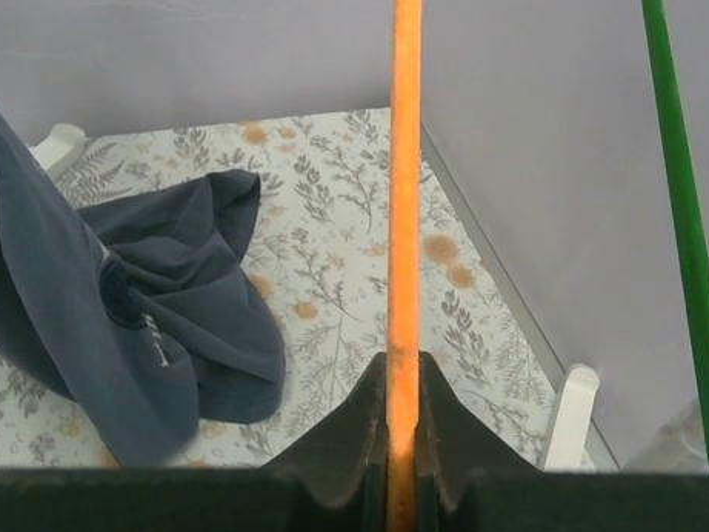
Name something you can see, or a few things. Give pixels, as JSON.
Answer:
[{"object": "orange hanger", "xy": [406, 143]}]

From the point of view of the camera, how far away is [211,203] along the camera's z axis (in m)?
0.589

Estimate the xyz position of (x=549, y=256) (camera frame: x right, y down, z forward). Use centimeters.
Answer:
(19.0, -1.0, 57.6)

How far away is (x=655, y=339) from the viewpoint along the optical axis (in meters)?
0.460

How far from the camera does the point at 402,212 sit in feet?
0.340

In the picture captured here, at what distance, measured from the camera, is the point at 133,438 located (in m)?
0.408

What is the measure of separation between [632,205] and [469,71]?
0.898 ft

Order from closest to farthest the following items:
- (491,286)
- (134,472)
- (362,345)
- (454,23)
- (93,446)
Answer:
(134,472)
(93,446)
(362,345)
(491,286)
(454,23)

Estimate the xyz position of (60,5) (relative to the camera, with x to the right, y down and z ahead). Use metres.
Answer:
(-0.278, -0.248, 0.606)

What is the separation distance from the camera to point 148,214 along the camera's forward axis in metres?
0.602

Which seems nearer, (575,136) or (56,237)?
(56,237)

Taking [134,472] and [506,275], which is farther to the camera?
[506,275]

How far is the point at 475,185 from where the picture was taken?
684 millimetres

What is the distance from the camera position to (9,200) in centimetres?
29.5

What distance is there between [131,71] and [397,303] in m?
0.661

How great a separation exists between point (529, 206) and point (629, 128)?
153 millimetres

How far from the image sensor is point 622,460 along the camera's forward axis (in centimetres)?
51.8

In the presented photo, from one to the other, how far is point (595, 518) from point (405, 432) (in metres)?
0.066
